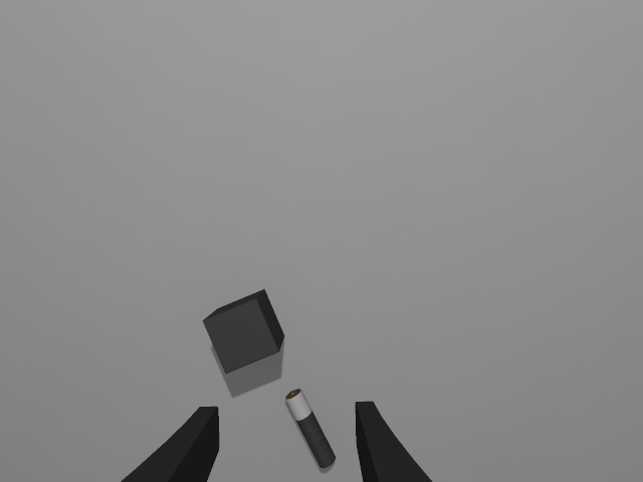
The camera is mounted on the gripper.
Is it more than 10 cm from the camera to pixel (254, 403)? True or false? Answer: True
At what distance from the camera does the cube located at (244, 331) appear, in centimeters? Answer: Somewhere near 19.9 cm.
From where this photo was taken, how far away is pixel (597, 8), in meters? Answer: Approximately 0.220 m.
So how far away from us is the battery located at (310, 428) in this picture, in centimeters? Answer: I'd say 22.0 cm.
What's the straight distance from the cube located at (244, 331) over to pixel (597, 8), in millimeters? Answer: Looks like 259 mm.
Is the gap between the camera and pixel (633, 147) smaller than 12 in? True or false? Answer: True
